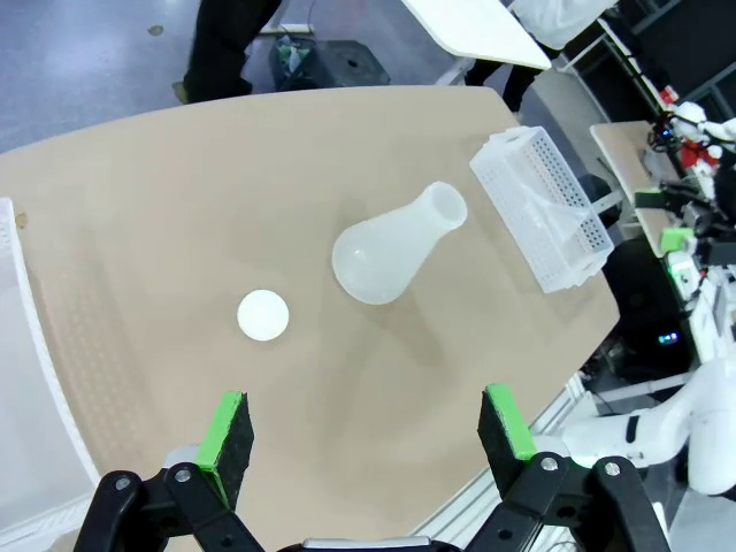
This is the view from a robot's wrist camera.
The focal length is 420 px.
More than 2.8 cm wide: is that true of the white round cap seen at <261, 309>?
yes
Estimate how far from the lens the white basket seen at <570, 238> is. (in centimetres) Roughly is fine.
76 cm
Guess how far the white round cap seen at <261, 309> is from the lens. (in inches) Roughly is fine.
17 in
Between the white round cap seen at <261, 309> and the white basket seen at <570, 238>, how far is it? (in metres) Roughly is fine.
0.63 m
